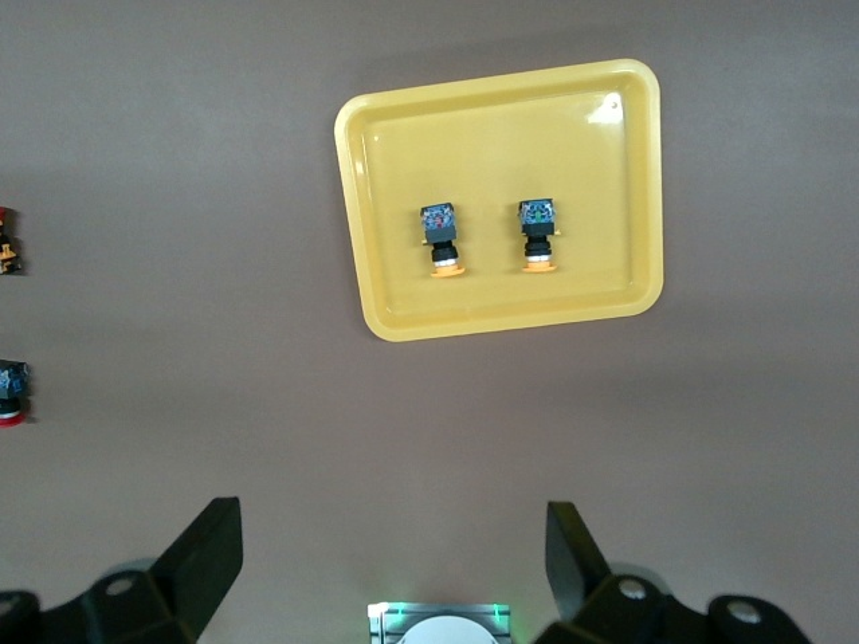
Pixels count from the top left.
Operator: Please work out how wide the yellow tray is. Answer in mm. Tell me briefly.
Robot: It measures about 329 mm.
